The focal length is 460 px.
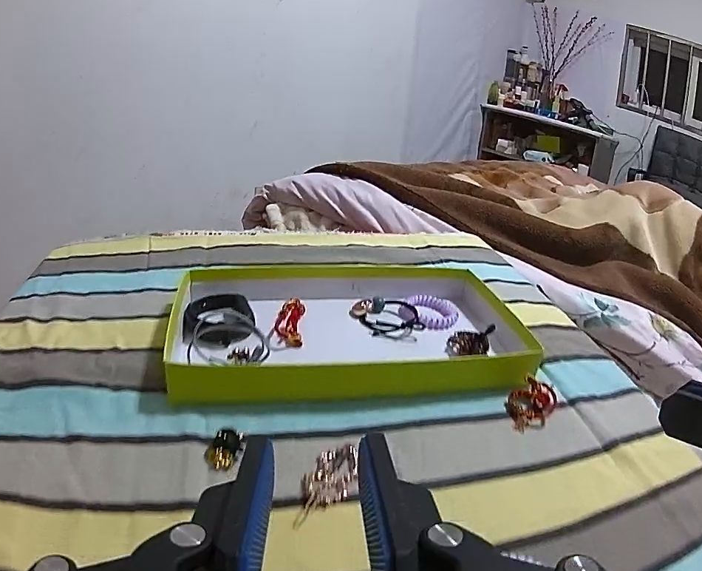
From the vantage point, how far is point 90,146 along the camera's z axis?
3.705ft

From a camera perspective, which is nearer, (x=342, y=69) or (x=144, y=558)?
(x=144, y=558)

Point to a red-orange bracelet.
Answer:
(530,402)

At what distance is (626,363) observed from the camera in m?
0.548

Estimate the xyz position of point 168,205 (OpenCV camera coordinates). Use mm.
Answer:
(-591, -272, 1387)

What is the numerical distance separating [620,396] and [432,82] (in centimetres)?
204.8

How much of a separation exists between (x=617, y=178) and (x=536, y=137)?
1.804 ft

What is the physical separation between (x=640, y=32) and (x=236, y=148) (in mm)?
2426

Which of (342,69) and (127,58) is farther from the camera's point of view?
(342,69)

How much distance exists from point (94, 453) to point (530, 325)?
390mm

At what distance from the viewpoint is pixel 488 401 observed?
12.66 inches

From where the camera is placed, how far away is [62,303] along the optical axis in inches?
14.87

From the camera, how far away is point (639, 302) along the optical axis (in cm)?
64.4

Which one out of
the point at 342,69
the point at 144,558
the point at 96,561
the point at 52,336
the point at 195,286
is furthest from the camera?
the point at 342,69

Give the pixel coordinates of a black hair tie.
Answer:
(386, 317)

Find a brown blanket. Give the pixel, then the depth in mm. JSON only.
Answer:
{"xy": [653, 266], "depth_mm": 759}

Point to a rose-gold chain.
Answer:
(330, 476)

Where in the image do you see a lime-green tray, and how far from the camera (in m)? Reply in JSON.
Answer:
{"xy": [349, 373], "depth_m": 0.293}

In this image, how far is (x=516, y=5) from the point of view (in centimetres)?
232.7

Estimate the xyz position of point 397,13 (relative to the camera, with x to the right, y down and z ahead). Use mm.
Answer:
(227, -1198, 1739)

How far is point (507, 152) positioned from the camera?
7.868 feet

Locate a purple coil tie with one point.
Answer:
(434,310)

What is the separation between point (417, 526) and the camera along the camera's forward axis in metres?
0.078
